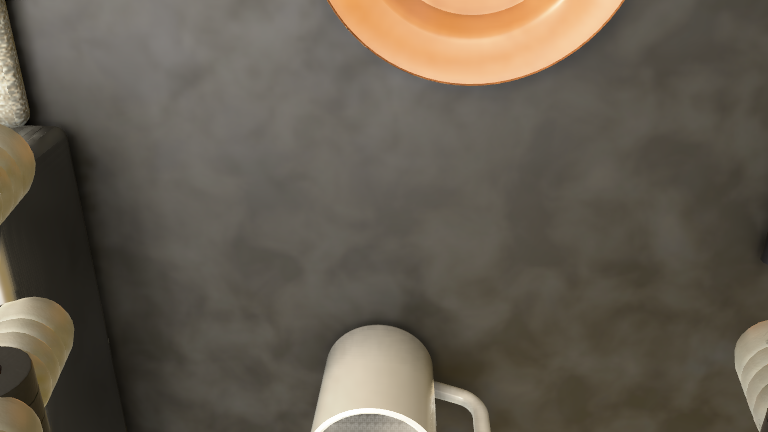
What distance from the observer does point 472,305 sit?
0.49m

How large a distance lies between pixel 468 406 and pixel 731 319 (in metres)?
0.19

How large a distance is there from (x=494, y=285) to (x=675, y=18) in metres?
0.20

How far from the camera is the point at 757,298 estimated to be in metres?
0.48

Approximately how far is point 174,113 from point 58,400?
0.19 meters

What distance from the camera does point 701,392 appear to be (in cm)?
51.4

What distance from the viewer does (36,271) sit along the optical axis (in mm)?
409

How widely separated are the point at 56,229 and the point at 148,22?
135 mm

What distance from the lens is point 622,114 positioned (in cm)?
42.5

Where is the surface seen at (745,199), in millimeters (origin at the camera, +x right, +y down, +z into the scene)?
(224, -10, 446)

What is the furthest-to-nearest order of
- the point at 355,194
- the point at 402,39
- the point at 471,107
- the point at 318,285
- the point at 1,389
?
1. the point at 318,285
2. the point at 355,194
3. the point at 471,107
4. the point at 402,39
5. the point at 1,389

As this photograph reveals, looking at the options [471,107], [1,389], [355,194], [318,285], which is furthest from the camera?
[318,285]

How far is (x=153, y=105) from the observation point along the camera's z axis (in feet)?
1.43

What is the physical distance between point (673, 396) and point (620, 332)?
7.1cm

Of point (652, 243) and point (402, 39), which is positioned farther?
point (652, 243)

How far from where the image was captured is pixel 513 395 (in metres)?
0.52

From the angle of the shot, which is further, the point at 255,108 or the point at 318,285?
the point at 318,285

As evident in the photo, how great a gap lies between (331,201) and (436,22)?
5.20 inches

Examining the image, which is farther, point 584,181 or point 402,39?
point 584,181

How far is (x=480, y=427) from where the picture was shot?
1.521ft

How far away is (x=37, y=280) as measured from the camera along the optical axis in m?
0.41

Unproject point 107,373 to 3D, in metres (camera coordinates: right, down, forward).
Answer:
(-0.196, 0.111, 0.509)

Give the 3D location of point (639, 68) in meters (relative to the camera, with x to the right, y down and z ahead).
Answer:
(0.147, -0.085, 0.413)
